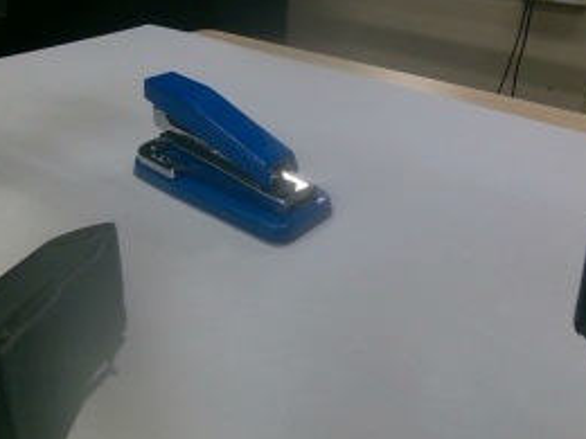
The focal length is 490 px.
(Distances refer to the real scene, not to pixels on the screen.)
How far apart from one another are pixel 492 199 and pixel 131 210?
0.700ft

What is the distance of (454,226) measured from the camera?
0.269 meters

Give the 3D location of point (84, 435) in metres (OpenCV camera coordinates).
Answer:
(-0.071, 0.074, 0.170)

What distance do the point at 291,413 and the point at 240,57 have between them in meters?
0.443

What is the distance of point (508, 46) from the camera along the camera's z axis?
53.79 inches

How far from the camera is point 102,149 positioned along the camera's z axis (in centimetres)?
35.3

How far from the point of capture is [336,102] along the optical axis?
0.423 metres

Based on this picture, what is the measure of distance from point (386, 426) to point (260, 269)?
98 millimetres

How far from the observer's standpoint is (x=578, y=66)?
4.284 feet

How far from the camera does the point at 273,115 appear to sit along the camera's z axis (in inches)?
15.83

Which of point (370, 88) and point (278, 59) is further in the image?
point (278, 59)

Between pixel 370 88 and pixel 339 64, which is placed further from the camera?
pixel 339 64

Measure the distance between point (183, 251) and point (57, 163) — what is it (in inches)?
5.66

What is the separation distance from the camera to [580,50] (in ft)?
4.223

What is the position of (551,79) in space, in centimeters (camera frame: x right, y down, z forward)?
(73.1, -39.6, 135.5)

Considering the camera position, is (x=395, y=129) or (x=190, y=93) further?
(x=395, y=129)

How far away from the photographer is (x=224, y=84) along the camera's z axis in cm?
46.5

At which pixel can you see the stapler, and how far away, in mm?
(228, 160), 278 mm
